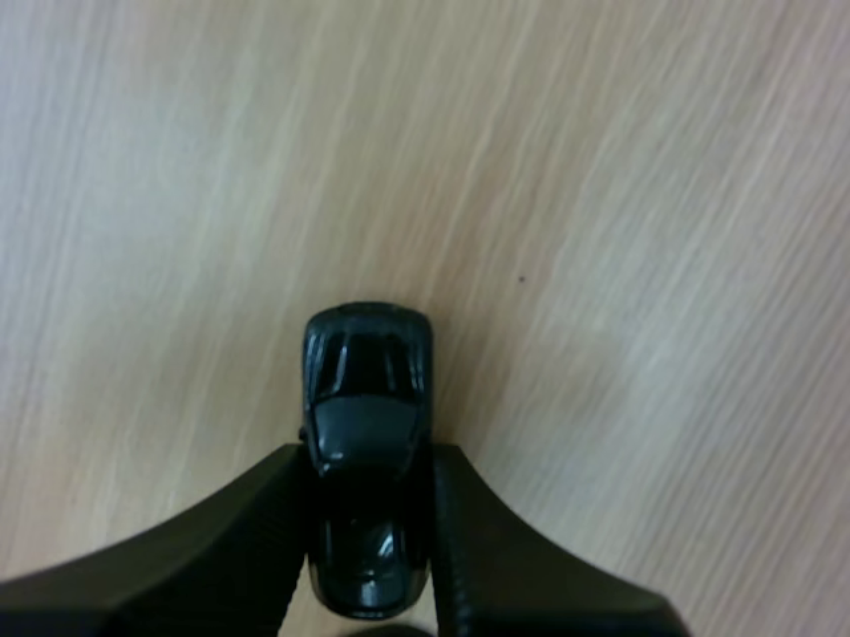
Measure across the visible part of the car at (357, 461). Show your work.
True size ≈ 2.4 cm
Edge pixels: (311, 461), (430, 461)
Apparent size = 430 - 311 = 119 px
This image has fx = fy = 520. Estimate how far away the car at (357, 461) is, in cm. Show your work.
Distance = focal length × true size / apparent size = 520 × 2.4 / 119 = 10.5 cm
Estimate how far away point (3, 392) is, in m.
0.13
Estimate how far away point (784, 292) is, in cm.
11.5
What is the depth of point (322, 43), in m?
0.11
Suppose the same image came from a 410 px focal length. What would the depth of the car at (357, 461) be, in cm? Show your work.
Distance = focal length × true size / apparent size = 410 × 2.4 / 119 = 8.3 cm
